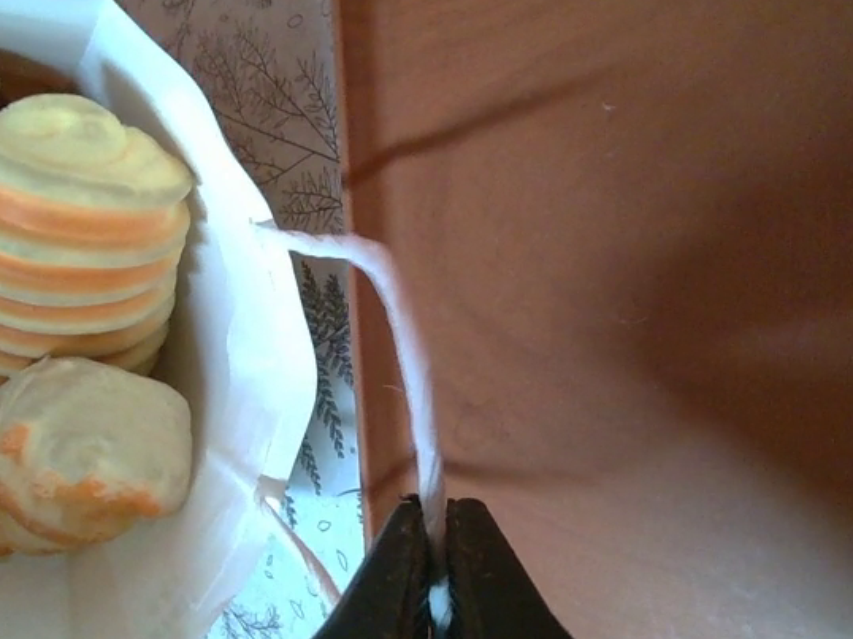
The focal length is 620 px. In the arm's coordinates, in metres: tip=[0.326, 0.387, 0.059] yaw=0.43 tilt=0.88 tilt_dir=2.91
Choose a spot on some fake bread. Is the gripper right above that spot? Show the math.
Fake bread: pixel (32, 476)
Where the gripper would land: (582, 482)
Offset right in the picture ~ -0.092 m
Offset up in the picture ~ 0.000 m
Picture right, in the arm's axes = (cos(yaw), sin(yaw)) = (cos(0.43), sin(0.43)) = (0.909, 0.417)
Picture up, in the arm's axes = (-sin(yaw), cos(yaw)) = (-0.417, 0.909)
Move = offset right * picture right + offset up * picture up = -0.092 * (0.909, 0.417) + 0.000 * (-0.417, 0.909) = (-0.084, -0.038) m
Target = tip + move = (0.326, 0.387) + (-0.084, -0.038) = (0.242, 0.349) m
Distance to move = sqrt((-0.084)**2 + (-0.038)**2) = 0.092 m
Lined up (within 0.02 m)? 0.092 >= 0.02, so no
